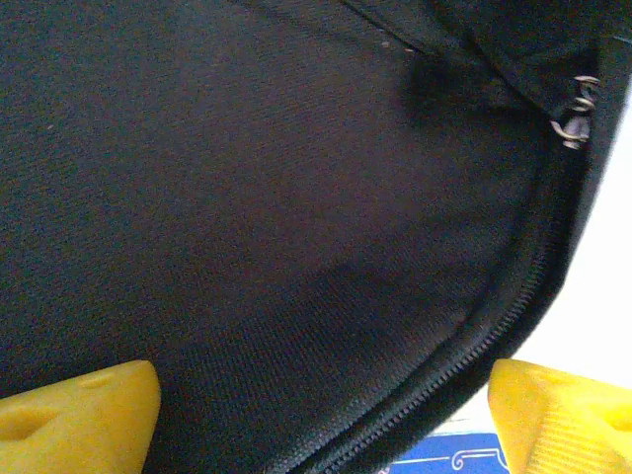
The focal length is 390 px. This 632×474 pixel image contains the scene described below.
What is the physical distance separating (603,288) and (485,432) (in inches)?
4.44

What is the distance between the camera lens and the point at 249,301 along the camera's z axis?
4.82 inches

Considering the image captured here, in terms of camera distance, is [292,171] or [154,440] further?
[292,171]

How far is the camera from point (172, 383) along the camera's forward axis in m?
0.106

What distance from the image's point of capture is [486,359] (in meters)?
0.100

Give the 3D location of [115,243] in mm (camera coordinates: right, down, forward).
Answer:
(-62, 2, 119)

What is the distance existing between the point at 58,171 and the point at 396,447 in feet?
0.397

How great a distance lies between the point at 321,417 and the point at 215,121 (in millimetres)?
101

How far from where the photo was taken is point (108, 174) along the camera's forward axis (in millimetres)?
121

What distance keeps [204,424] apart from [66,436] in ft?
0.122

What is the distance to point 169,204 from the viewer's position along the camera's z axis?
0.127m

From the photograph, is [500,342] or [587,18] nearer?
[500,342]

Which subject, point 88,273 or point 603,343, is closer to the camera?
point 88,273

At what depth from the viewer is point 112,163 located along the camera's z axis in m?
0.122

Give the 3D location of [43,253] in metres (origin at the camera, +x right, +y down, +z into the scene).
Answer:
(-0.079, 0.005, 0.112)

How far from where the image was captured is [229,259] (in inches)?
5.05

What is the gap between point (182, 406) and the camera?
100 mm

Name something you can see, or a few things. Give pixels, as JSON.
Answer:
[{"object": "zip", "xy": [464, 348]}]
